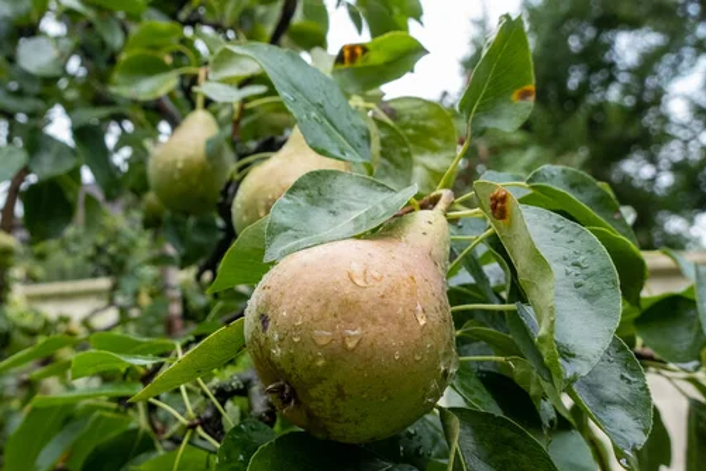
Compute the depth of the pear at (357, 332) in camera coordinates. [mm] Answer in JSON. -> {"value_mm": 336}
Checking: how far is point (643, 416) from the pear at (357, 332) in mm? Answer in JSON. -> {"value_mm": 95}
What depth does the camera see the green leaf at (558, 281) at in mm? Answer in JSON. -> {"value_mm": 355}
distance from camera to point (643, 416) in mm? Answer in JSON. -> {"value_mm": 358}
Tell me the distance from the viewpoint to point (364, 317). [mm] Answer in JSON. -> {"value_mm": 337}
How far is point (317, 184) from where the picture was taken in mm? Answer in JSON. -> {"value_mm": 372}
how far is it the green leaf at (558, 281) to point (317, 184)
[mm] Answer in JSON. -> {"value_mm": 85}
